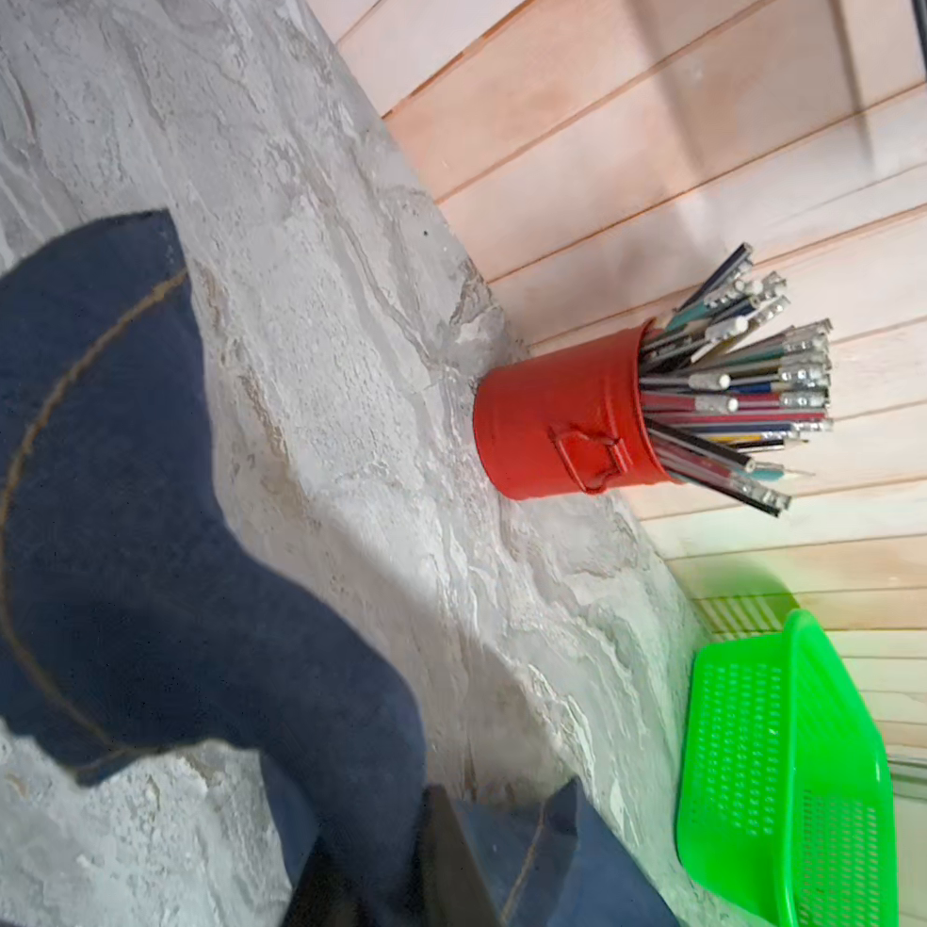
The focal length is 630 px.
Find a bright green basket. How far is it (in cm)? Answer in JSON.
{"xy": [785, 817], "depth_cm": 47.6}
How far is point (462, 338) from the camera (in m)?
0.434
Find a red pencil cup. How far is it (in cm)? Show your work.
Pixel: (559, 416)
Endpoints: (553, 353), (578, 491)
Size in the image = √((578 − 553)² + (491 − 353)²) = 140 px
Actual size ≈ 8.3 cm
Distance = focal length × actual size ÷ size in the image = 630 × 8.3 ÷ 140 = 37.4 cm
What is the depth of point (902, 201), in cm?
35.6
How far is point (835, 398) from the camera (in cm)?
46.0
